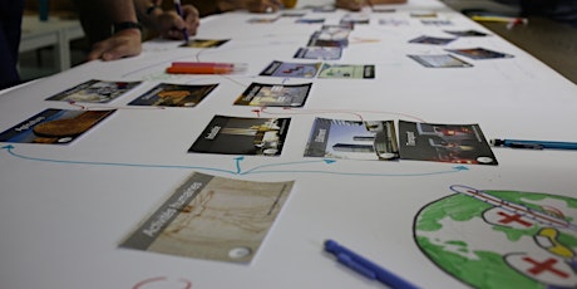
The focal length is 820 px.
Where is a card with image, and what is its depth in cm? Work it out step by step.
Pixel: (479, 53)
Opposite edges: (445, 49), (512, 57)
Apparent size = sqrt((512 - 445)^2 + (57 - 49)^2) = 67 px
Real size: about 11.5 cm
Depth = focal length * real size / apparent size = 820 * 11.5 / 67 = 140.7 cm
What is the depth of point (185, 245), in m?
0.77
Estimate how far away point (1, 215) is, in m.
0.82
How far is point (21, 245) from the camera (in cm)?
77.5
